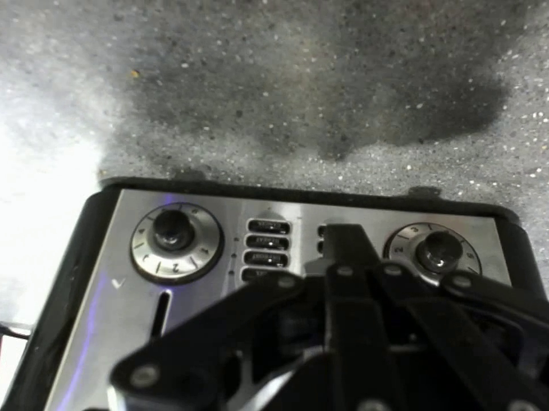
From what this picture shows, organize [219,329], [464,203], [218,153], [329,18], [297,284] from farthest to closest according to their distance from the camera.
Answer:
[464,203], [218,153], [329,18], [297,284], [219,329]

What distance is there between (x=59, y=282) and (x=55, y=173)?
0.08 meters

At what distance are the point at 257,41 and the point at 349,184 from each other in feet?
0.36

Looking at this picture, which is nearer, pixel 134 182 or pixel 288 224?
pixel 288 224

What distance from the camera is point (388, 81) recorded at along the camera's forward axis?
190mm

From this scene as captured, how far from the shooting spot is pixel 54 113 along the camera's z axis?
219 mm

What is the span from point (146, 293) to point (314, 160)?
0.376 feet

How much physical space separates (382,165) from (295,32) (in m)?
0.10

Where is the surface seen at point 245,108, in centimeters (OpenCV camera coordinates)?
(-1.5, -4.8, 20.7)

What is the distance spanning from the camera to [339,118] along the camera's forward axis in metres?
0.21

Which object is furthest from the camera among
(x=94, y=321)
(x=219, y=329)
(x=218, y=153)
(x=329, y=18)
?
(x=218, y=153)

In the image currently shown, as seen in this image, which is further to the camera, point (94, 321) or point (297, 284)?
point (94, 321)

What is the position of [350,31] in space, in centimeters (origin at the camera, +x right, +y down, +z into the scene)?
(3.1, -7.1, 17.1)

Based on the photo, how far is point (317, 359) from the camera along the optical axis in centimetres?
9.4

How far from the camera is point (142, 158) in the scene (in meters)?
0.25

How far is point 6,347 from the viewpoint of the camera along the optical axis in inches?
23.27

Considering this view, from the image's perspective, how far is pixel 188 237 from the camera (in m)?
0.22

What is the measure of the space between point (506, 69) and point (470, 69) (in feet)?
0.05

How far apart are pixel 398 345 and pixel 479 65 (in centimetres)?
13.2

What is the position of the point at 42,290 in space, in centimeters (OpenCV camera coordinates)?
(-24.6, 9.1, 44.0)

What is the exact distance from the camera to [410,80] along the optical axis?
189 mm

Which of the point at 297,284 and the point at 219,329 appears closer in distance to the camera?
the point at 219,329

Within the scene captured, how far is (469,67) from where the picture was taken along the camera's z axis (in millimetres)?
182
